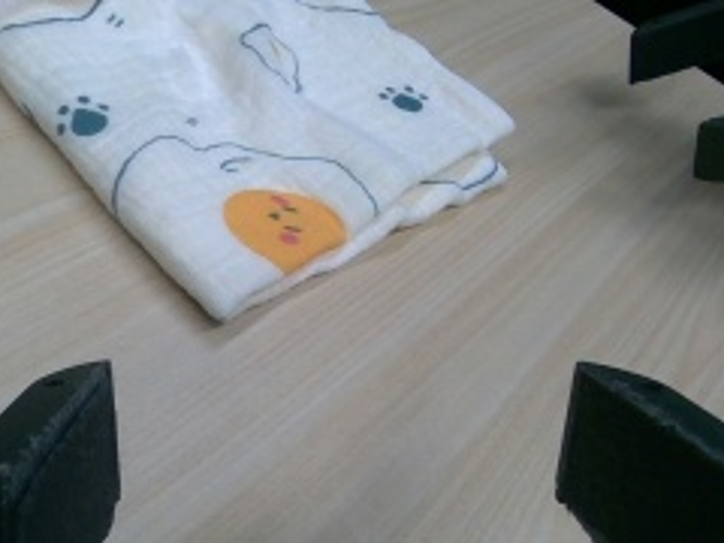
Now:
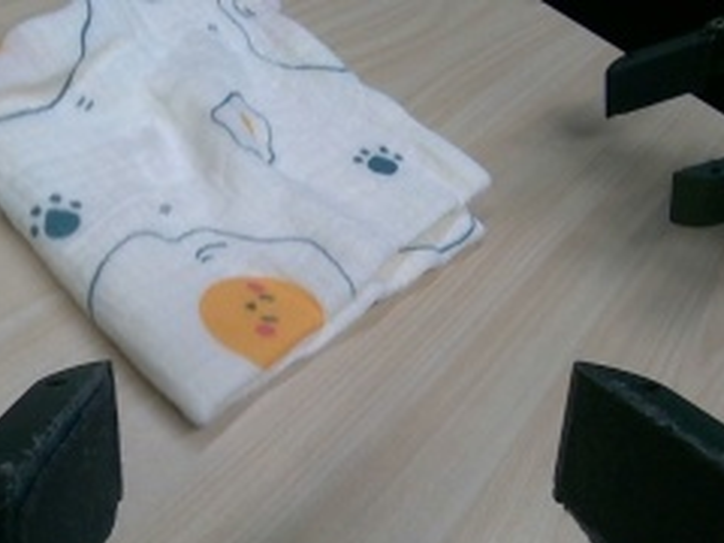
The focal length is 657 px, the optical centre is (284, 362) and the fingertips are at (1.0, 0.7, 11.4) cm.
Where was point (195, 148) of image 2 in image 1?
[222, 71]
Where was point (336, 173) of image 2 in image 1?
[362, 106]
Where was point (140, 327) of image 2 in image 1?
[163, 220]
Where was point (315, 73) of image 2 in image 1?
[343, 15]
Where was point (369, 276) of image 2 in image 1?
[393, 198]
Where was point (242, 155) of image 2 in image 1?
[270, 78]
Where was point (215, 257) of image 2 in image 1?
[240, 170]
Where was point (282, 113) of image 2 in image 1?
[309, 48]
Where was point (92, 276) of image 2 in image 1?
[117, 171]
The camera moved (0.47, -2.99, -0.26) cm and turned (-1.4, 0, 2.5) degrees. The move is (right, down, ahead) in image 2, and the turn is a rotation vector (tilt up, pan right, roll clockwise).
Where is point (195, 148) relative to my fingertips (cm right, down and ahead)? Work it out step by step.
Same point in image 1: (222, 71)
Lens distortion: small
With the camera's turn undone = (222, 71) rotated by (1.4, 0, -2.5) degrees = (208, 55)
Shift in y = 55 − 148 = -93 px
Pixels from centre = 55 − 362 = -307 px
Depth = (focal length × move down − pixels from centre × move ahead) / shift = (657 × (-2.99) − (-307) × (-0.26)) / (-93) = (-1964.43 − 79.82) / (-93) = -2044.25 / (-93) = 22.0 cm
Right of the camera = (x − centre x) × depth / focal length = (195 − 284) × 22.0 / 657 = -3.0 cm
Down from the camera = (y − centre y) × depth / focal length = (148 − 362) × 22.0 / 657 = -7.2 cm
Offset = (right, down, depth) − fingertips = (-3.0, -7.2, 22.0) − (1.0, 0.7, 11.4) = (-4.0, -7.9, 10.6) cm
Between the fingers? no
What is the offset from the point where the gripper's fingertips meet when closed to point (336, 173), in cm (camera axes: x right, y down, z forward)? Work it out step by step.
Same point in image 1: (362, 106)
Lens distortion: small
With the camera's turn undone = (362, 106) rotated by (1.4, 0, -2.5) degrees = (351, 84)
Shift in y = 84 − 173 = -89 px
Pixels from centre = 84 − 362 = -278 px
Depth = (focal length × move down − pixels from centre × move ahead) / shift = (657 × (-2.99) − (-278) × (-0.26)) / (-89) = (-1964.43 − 72.28) / (-89) = -2036.71 / (-89) = 22.9 cm
Right of the camera = (x − centre x) × depth / focal length = (336 − 284) × 22.9 / 657 = 1.8 cm
Down from the camera = (y − centre y) × depth / focal length = (173 − 362) × 22.9 / 657 = -6.6 cm
Offset = (right, down, depth) − fingertips = (1.8, -6.6, 22.9) − (1.0, 0.7, 11.4) = (0.8, -7.3, 11.5) cm
Between the fingers? no
